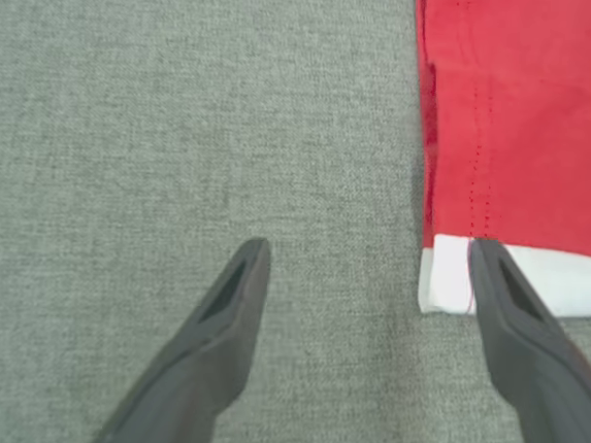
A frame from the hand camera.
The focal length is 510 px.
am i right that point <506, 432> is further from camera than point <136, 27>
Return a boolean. False
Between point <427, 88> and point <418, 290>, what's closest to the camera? Point <418, 290>.
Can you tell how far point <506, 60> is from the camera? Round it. 16 centimeters.
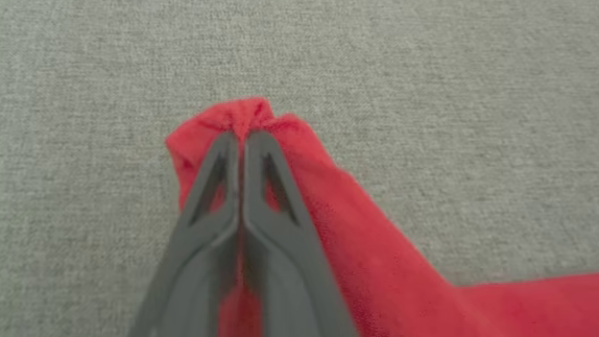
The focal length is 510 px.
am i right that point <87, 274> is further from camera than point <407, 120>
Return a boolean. False
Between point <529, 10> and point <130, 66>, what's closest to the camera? Point <130, 66>.
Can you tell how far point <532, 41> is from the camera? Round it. 18 centimeters.
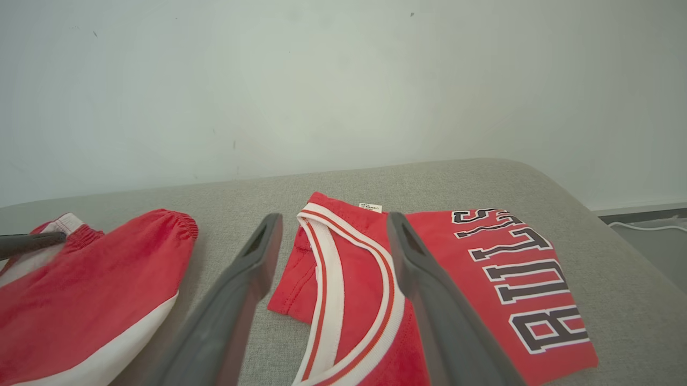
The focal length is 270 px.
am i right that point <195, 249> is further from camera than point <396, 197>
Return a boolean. False
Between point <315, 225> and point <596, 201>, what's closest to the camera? Point <315, 225>.
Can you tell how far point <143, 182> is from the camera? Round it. 61 centimeters.
